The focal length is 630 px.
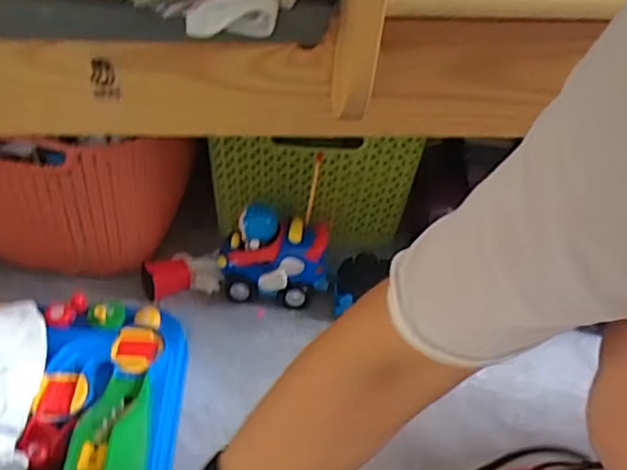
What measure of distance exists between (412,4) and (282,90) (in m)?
0.149

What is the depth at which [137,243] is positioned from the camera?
0.736 metres

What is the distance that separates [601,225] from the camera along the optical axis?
9.27 inches

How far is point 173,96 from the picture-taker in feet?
1.866

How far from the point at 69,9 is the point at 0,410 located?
330mm

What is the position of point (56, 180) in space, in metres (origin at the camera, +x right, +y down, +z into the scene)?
(-0.271, -0.057, 0.651)

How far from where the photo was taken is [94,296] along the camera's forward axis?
2.488ft

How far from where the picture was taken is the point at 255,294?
2.474 feet

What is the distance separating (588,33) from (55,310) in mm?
587

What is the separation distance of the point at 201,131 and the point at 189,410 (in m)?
0.284

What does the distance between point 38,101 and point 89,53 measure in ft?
0.229

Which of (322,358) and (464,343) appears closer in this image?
(464,343)

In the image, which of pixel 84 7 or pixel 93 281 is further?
pixel 93 281

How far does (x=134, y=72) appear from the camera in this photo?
0.548m

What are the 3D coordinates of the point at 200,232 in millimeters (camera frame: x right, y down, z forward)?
(-161, -4, 885)

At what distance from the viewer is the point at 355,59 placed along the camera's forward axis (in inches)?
19.96

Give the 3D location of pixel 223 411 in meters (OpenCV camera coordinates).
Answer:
(-0.097, 0.186, 0.654)

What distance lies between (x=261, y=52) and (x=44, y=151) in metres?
0.246

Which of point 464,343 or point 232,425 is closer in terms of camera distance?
point 464,343

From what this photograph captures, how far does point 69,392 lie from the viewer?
0.565 metres

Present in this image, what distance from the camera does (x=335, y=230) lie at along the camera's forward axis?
0.845 m

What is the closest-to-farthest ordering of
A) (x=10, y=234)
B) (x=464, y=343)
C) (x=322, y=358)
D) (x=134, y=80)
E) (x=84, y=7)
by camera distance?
(x=464, y=343) → (x=322, y=358) → (x=84, y=7) → (x=134, y=80) → (x=10, y=234)

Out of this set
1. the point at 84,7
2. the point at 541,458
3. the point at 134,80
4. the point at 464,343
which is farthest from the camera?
the point at 541,458
